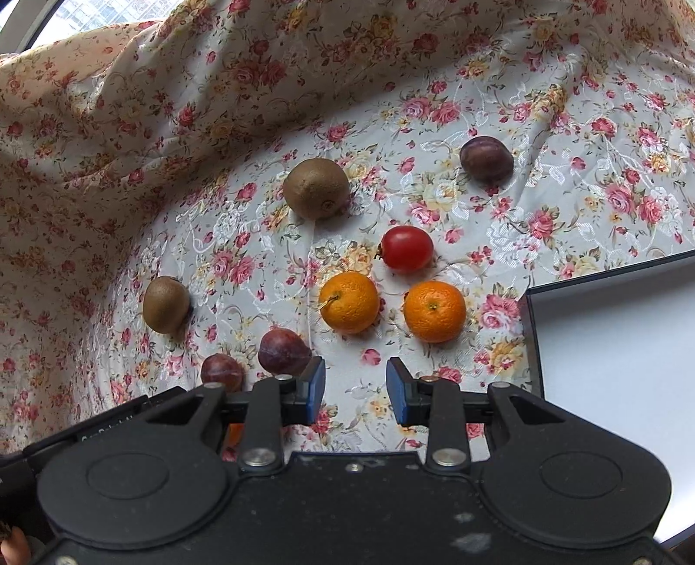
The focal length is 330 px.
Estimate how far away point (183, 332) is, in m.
0.299
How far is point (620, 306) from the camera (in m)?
0.173
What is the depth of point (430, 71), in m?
0.267
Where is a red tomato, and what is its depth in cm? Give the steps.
Location: (407, 249)
Edge pixels: (380, 242), (432, 257)
Apparent size = sqrt((432 - 380)**2 + (257 - 242)**2) = 54 px
Actual size ~ 3.8 cm
Depth = focal length * actual size / apparent size = 330 * 3.8 / 54 = 23.2 cm
